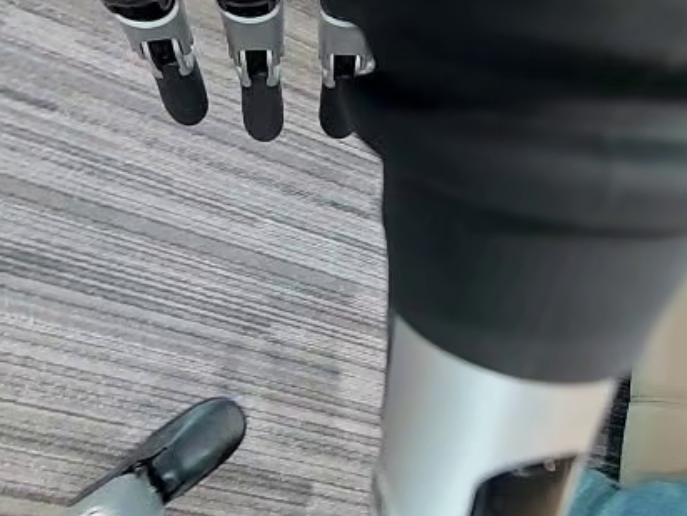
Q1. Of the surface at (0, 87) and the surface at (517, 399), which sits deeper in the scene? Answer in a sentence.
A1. In this photo, of the surface at (0, 87) and the surface at (517, 399), the more distant one is the surface at (0, 87).

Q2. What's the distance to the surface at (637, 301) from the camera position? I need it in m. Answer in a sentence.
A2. Relative to the camera, the surface at (637, 301) sits at a depth of 0.06 m.

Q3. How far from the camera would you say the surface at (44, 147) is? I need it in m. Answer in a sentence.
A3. The surface at (44, 147) has a depth from the camera of 0.53 m.

